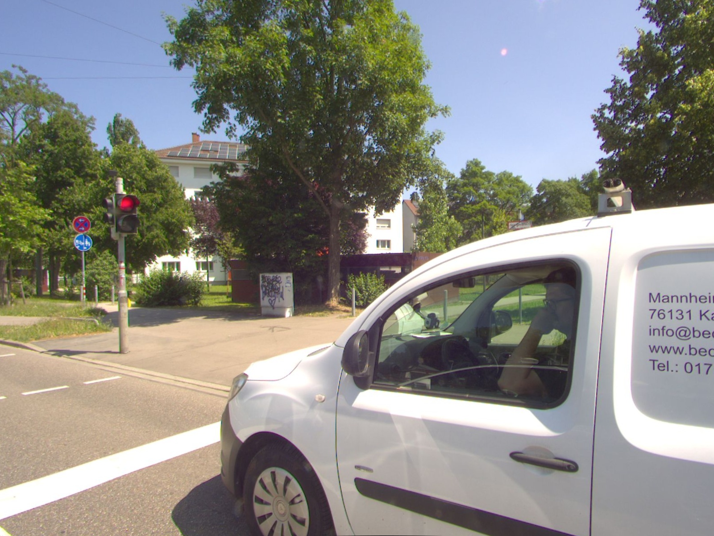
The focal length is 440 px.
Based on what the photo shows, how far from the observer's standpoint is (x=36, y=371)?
7.51m

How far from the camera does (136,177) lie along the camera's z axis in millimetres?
29451

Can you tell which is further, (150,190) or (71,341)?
(150,190)

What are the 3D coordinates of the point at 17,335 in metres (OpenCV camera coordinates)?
(-8.17, 1.57, 11.12)

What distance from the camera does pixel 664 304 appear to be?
4.66 ft

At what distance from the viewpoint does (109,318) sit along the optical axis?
14745 mm

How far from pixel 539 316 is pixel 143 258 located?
33.2 metres

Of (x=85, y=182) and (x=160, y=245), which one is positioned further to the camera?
(x=85, y=182)

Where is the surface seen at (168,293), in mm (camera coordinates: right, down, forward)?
(-8392, 1120, 20130)

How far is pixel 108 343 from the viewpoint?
10009mm

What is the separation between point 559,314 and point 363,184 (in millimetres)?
14958

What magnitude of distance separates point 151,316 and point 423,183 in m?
11.4

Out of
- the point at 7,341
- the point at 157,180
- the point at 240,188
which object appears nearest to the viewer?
the point at 7,341

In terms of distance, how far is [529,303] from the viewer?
5.51 feet

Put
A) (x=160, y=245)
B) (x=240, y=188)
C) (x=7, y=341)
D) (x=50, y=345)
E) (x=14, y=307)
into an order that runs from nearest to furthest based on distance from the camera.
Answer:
1. (x=50, y=345)
2. (x=7, y=341)
3. (x=240, y=188)
4. (x=14, y=307)
5. (x=160, y=245)

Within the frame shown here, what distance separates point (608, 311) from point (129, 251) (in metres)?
32.4

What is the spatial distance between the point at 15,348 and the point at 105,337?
1.66 metres

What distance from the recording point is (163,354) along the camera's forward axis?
859cm

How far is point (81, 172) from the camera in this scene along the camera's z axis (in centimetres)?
3590

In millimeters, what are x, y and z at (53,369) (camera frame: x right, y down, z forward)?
(-5062, 1640, 7652)

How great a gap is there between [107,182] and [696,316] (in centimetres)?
3435

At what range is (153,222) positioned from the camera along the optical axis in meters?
29.7
